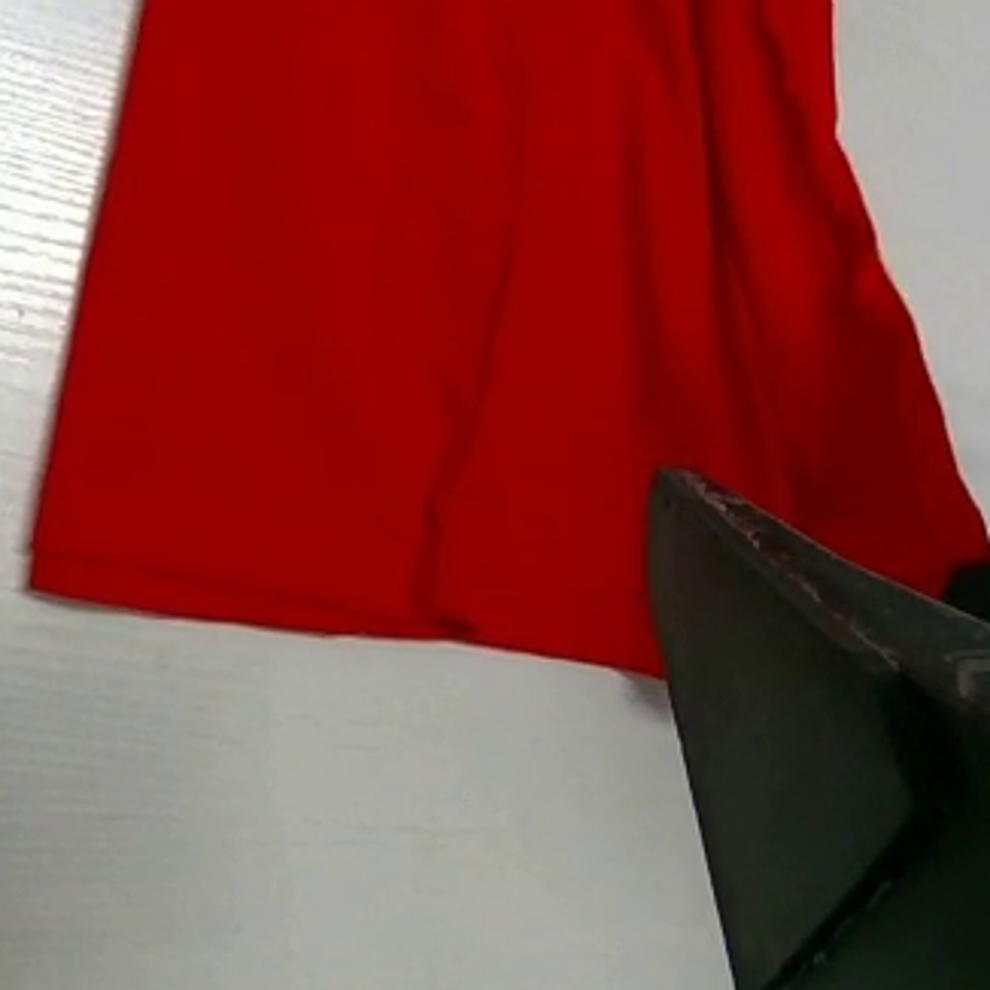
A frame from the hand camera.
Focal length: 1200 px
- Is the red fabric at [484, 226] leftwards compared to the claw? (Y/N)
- N
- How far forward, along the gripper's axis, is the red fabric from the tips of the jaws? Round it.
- 0.17 meters
